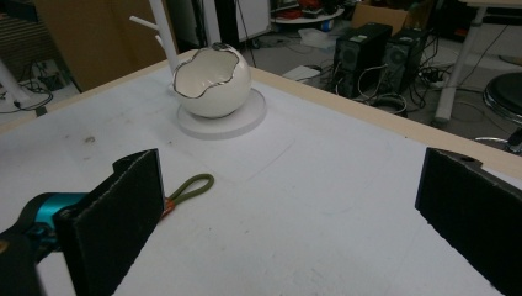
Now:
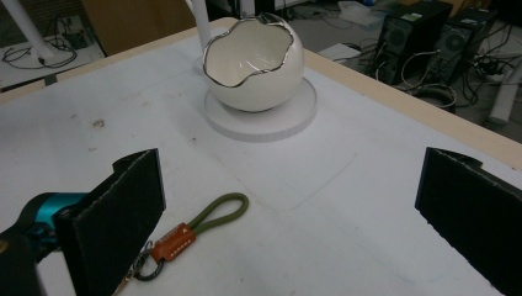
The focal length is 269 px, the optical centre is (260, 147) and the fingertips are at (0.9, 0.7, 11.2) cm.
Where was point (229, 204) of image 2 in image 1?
[199, 181]
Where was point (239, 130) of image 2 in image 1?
[204, 131]
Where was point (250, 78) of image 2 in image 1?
[208, 89]
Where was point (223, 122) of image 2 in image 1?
[192, 127]
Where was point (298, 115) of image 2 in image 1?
[250, 116]
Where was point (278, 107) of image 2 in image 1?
[235, 112]
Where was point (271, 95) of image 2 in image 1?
[227, 102]
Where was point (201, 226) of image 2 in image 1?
[179, 198]
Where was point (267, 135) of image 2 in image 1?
[227, 132]
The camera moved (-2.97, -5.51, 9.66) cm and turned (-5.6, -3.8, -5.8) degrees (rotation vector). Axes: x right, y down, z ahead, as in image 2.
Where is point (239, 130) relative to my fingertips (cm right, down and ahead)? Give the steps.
Match in image 1: (204, 131)
Lens distortion: small
Without the rotation = (204, 131) rotated by (5.6, 3.8, 5.8) degrees = (225, 100)
Parallax in y = 100 - 130 = -30 px
Pixels from centre = 100 - 147 = -47 px
Depth = (focal length · move down - pixels from centre · move ahead) / parallax = (269 · (-5.51) - (-47) · 9.66) / (-30) = (-1482.19 - (-454.02)) / (-30) = -1028.17 / (-30) = 34.3 cm
Right of the camera = (x - centre x) · depth / focal length = (239 - 260) · 34.3 / 269 = -2.7 cm
Down from the camera = (y - centre y) · depth / focal length = (130 - 147) · 34.3 / 269 = -2.2 cm
From the fingertips = (right, down, depth) - fingertips = (-2.7, -2.2, 34.3) - (0.9, 0.7, 11.2) = (-3.6, -2.9, 23.1) cm
Between the fingers? no
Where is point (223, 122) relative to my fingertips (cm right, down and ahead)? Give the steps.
Match in image 1: (192, 127)
Lens distortion: small
Without the rotation = (192, 127) rotated by (5.6, 3.8, 5.8) degrees = (214, 95)
Parallax in y = 95 - 122 = -27 px
Pixels from centre = 95 - 147 = -52 px
Depth = (focal length · move down - pixels from centre · move ahead) / parallax = (269 · (-5.51) - (-52) · 9.66) / (-27) = (-1482.19 - (-502.32)) / (-27) = -979.87 / (-27) = 36.3 cm
Right of the camera = (x - centre x) · depth / focal length = (223 - 260) · 36.3 / 269 = -5.0 cm
Down from the camera = (y - centre y) · depth / focal length = (122 - 147) · 36.3 / 269 = -3.4 cm
From the fingertips = (right, down, depth) - fingertips = (-5.0, -3.4, 36.3) - (0.9, 0.7, 11.2) = (-5.9, -4.1, 25.1) cm
Between the fingers? no
